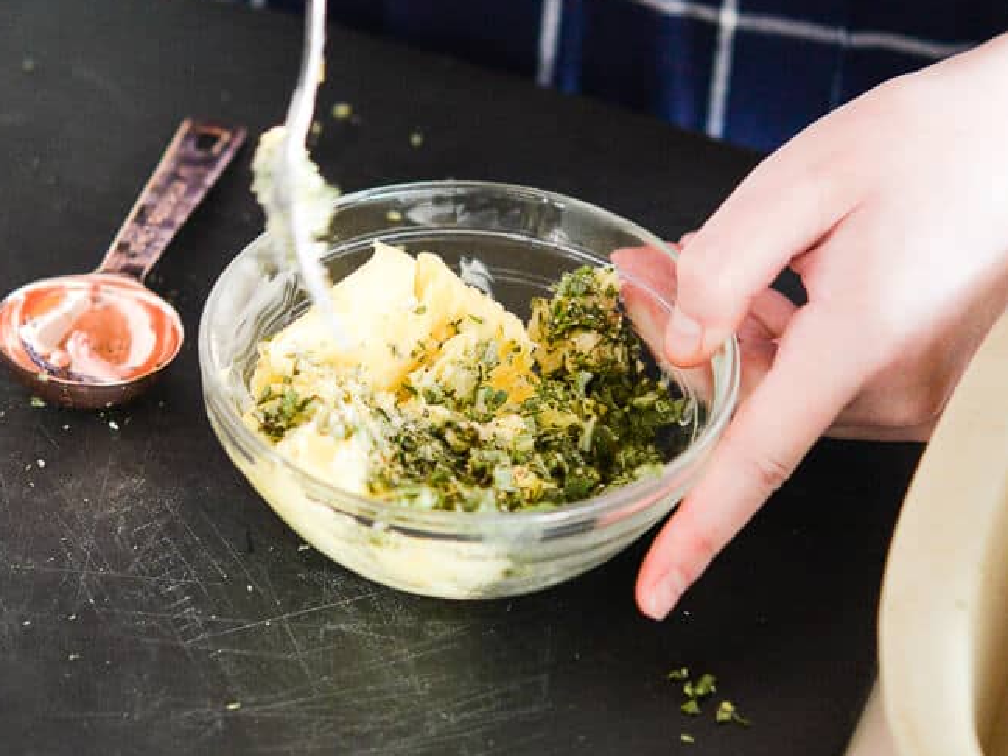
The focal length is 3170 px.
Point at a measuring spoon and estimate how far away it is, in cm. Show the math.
Location: (115, 296)
Endpoints: (42, 395), (224, 128)
Apparent span = √((224 − 42)² + (395 − 128)²) = 323 px
True span ≈ 7.2 cm
Depth = focal length × true span / apparent span = 3170 × 7.2 / 323 = 70.7 cm
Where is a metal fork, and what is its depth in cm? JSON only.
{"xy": [316, 10], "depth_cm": 65.0}
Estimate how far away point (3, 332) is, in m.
0.69
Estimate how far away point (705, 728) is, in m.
0.62
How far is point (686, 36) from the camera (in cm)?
87.3
